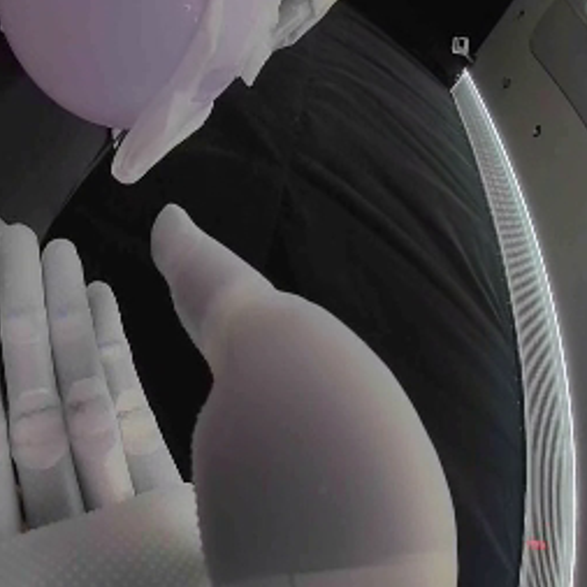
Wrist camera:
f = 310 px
- the spot at pixel (x=402, y=247) distance from lens: 1.08 m
- the spot at pixel (x=407, y=33) observed depth: 2.11 m
- direct distance the spot at pixel (x=356, y=19)–the spot at pixel (x=402, y=247): 1.58 m
- deeper object, the spot at pixel (x=451, y=235) vs the spot at pixel (x=356, y=19): The spot at pixel (x=356, y=19)
- the spot at pixel (x=421, y=386) depth: 0.91 m
- camera-nearest of the spot at pixel (x=414, y=138) and the spot at pixel (x=328, y=196): The spot at pixel (x=328, y=196)
